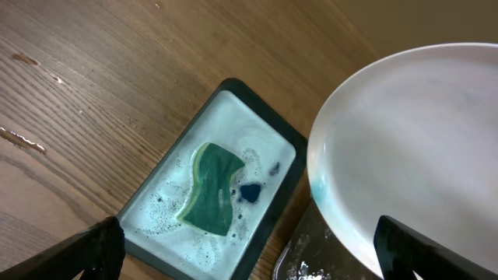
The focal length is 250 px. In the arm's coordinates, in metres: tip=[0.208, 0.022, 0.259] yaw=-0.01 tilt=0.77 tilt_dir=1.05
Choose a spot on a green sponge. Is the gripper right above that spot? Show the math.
Green sponge: at (210, 187)
Where the gripper would land: (160, 201)
Offset right in the image: about 0.067 m
Offset up in the image: about 0.021 m
Image right, in the arm's axes = (cos(yaw), sin(yaw)) = (cos(-0.01), sin(-0.01)) = (1.000, -0.010)
Image up, in the arm's axes = (-sin(yaw), cos(yaw)) = (0.010, 1.000)
Move = offset right * image right + offset up * image up = 0.067 * (1.000, -0.010) + 0.021 * (0.010, 1.000) = (0.067, 0.020) m
New position = tip + move = (0.208, 0.022) + (0.067, 0.020) = (0.275, 0.042) m
Distance to move = sqrt(0.067^2 + 0.020^2) = 0.070 m
Lined up (within 0.02 m)? 0.070 >= 0.02, so no
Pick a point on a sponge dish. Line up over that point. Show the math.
Sponge dish: at (156, 210)
Where the gripper would land: (160, 201)
Offset right in the image: about -0.004 m
Offset up in the image: about -0.010 m
Image right, in the arm's axes = (cos(yaw), sin(yaw)) = (cos(-0.01), sin(-0.01)) = (1.000, -0.010)
Image up, in the arm's axes = (-sin(yaw), cos(yaw)) = (0.010, 1.000)
Move = offset right * image right + offset up * image up = -0.004 * (1.000, -0.010) + (-0.010) * (0.010, 1.000) = (-0.004, -0.010) m
New position = tip + move = (0.208, 0.022) + (-0.004, -0.010) = (0.204, 0.012) m
Distance to move = sqrt((-0.004)^2 + (-0.010)^2) = 0.011 m
Lined up already (within 0.02 m)? 0.011 < 0.02, so yes
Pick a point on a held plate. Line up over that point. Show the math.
Held plate: at (421, 148)
Where the gripper would land: (160, 201)
Offset right in the image: about 0.155 m
Offset up in the image: about 0.048 m
Image right, in the arm's axes = (cos(yaw), sin(yaw)) = (cos(-0.01), sin(-0.01)) = (1.000, -0.010)
Image up, in the arm's axes = (-sin(yaw), cos(yaw)) = (0.010, 1.000)
Move = offset right * image right + offset up * image up = 0.155 * (1.000, -0.010) + 0.048 * (0.010, 1.000) = (0.155, 0.046) m
New position = tip + move = (0.208, 0.022) + (0.155, 0.046) = (0.363, 0.068) m
Distance to move = sqrt(0.155^2 + 0.046^2) = 0.162 m
Lined up already (within 0.02 m)? 0.162 >= 0.02, so no
